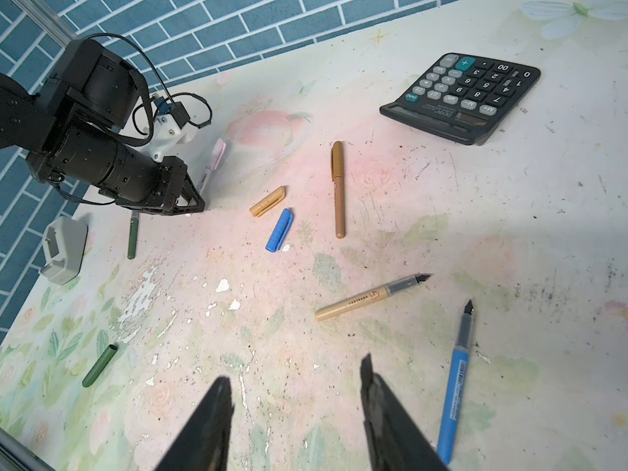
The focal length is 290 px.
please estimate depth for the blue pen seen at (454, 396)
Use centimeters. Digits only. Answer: 23.8
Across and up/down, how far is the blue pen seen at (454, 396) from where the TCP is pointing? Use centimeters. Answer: 13.2 to the right, 13.8 down
